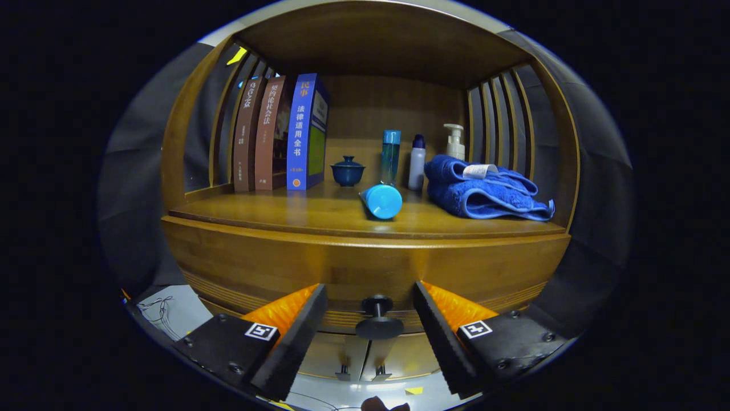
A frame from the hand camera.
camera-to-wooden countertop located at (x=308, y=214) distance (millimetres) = 176
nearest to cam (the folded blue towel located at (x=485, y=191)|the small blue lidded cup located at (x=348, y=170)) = folded blue towel
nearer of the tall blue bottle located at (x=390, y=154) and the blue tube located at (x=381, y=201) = blue tube
